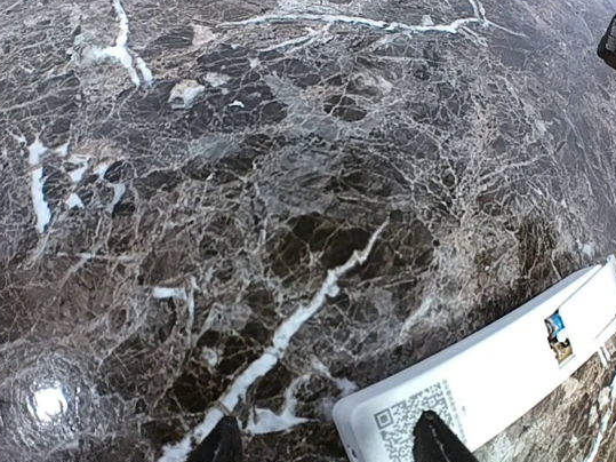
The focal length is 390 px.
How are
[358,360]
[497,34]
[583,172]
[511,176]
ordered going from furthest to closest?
[497,34] → [583,172] → [511,176] → [358,360]

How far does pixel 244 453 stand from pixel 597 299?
6.38 inches

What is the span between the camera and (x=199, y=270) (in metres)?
0.130

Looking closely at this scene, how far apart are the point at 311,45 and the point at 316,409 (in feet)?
0.528

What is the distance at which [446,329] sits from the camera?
0.146m

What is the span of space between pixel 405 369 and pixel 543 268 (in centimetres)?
9.7

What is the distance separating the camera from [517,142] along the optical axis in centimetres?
19.4

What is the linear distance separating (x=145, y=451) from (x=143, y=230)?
2.95 inches

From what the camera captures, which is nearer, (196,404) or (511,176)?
(196,404)

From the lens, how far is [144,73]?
0.491 feet

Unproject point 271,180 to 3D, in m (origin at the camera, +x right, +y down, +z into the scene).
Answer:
(-0.014, -0.019, 0.148)

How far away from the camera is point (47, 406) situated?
10.1 centimetres

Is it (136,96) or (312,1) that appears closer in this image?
(136,96)

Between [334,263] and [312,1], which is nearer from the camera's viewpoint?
[334,263]

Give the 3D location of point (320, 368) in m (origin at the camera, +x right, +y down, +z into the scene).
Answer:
(0.004, 0.047, 0.129)

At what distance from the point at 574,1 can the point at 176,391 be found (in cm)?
50.7

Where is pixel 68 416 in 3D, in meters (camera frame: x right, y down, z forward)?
(-0.079, 0.061, 0.102)

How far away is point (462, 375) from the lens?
0.389 ft

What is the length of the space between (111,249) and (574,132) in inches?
10.86

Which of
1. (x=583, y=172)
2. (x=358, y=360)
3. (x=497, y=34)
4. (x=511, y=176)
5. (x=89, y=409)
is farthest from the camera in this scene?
(x=497, y=34)

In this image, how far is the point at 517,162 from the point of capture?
18.8cm

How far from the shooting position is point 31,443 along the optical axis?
95 mm

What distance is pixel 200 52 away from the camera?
160mm
